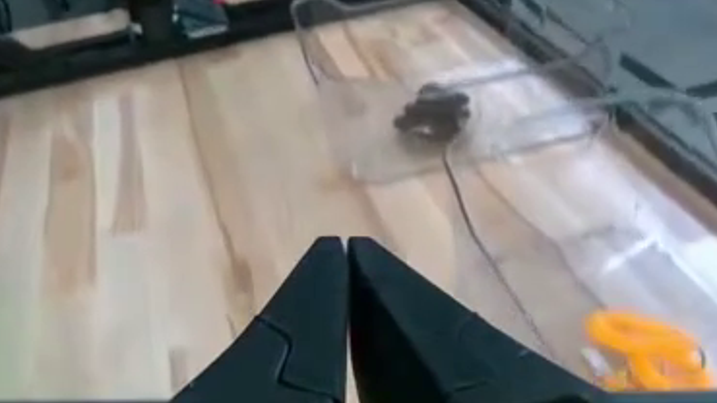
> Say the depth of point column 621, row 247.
Roughly 18.3 in from the viewpoint.
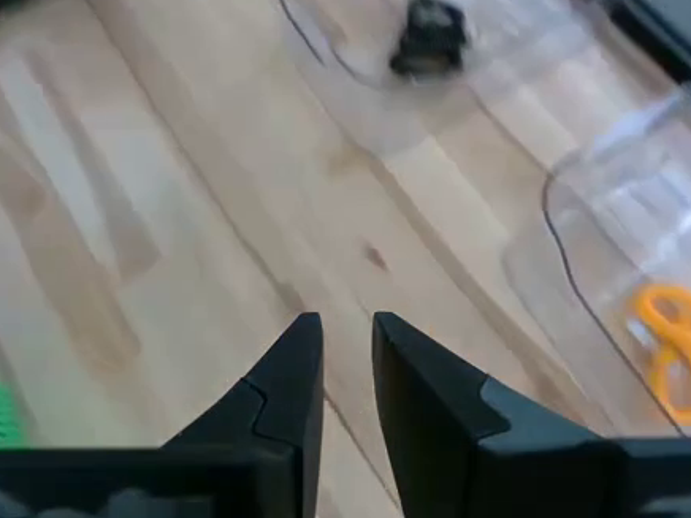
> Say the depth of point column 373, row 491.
Roughly 13.0 in from the viewpoint.
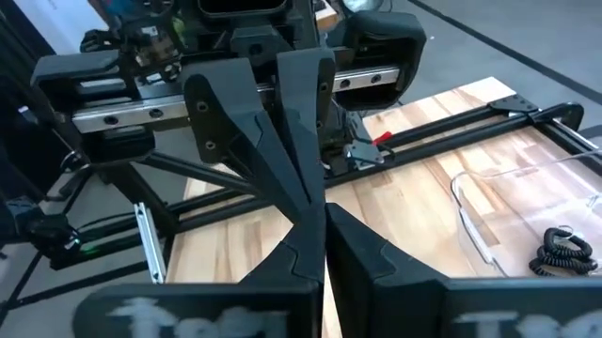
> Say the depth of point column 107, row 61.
Roughly 5.4 in from the viewpoint.
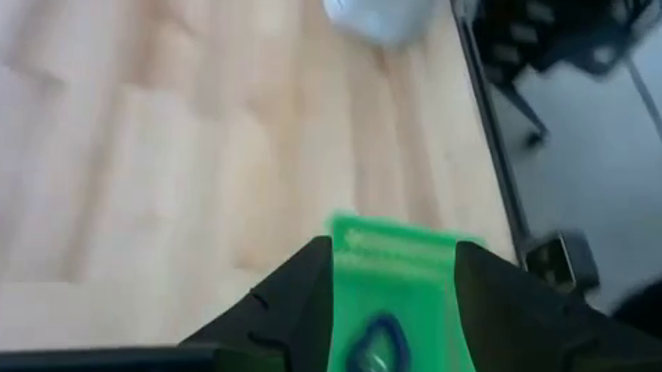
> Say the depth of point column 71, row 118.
Roughly 12.9 in from the viewpoint.
